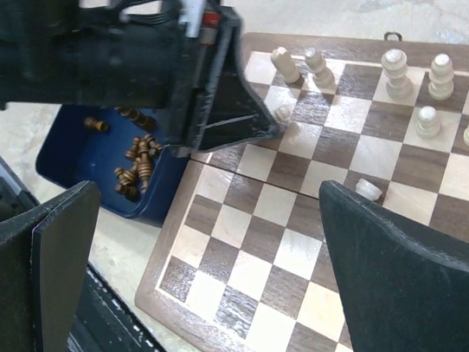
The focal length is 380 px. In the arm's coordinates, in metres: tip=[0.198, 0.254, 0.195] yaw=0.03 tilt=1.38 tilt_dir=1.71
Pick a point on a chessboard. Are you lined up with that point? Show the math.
Chessboard: pixel (239, 287)
Spot straight below the gripper: (321, 253)
Error right in the image ≈ -0.068 m
Error up in the image ≈ -0.020 m
Image right, in the arm's axes = (cos(yaw), sin(yaw)) = (cos(0.03), sin(0.03)) = (1.000, 0.030)
Image up, in the arm's axes = (-sin(yaw), cos(yaw)) = (-0.030, 1.000)
Move = error right × image right + error up × image up = -0.068 × (1.000, 0.030) + (-0.020) × (-0.030, 1.000) = (-0.067, -0.022) m
New position = tip + move = (0.198, 0.254) + (-0.067, -0.022) = (0.131, 0.232) m
Distance to move = √((-0.067)² + (-0.022)²) = 0.071 m
Lined up (within 0.02 m)? 0.071 ≥ 0.02, so no
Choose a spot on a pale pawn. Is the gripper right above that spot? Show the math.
Pale pawn: pixel (282, 61)
Spot straight below the gripper: (321, 253)
Error right in the image ≈ -0.002 m
Error up in the image ≈ 0.150 m
Image right, in the arm's axes = (cos(yaw), sin(yaw)) = (cos(0.03), sin(0.03)) = (1.000, 0.030)
Image up, in the arm's axes = (-sin(yaw), cos(yaw)) = (-0.030, 1.000)
Move = error right × image right + error up × image up = -0.002 × (1.000, 0.030) + 0.150 × (-0.030, 1.000) = (-0.006, 0.150) m
New position = tip + move = (0.198, 0.254) + (-0.006, 0.150) = (0.192, 0.404) m
Distance to move = √((-0.006)² + 0.150²) = 0.150 m
Lined up (within 0.02 m)? 0.150 ≥ 0.02, so no
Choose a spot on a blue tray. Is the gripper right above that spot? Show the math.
Blue tray: pixel (81, 153)
Spot straight below the gripper: (321, 253)
Error right in the image ≈ -0.291 m
Error up in the image ≈ 0.156 m
Image right, in the arm's axes = (cos(yaw), sin(yaw)) = (cos(0.03), sin(0.03)) = (1.000, 0.030)
Image up, in the arm's axes = (-sin(yaw), cos(yaw)) = (-0.030, 1.000)
Move = error right × image right + error up × image up = -0.291 × (1.000, 0.030) + 0.156 × (-0.030, 1.000) = (-0.296, 0.147) m
New position = tip + move = (0.198, 0.254) + (-0.296, 0.147) = (-0.098, 0.401) m
Distance to move = √((-0.296)² + 0.147²) = 0.330 m
Lined up (within 0.02 m)? 0.330 ≥ 0.02, so no
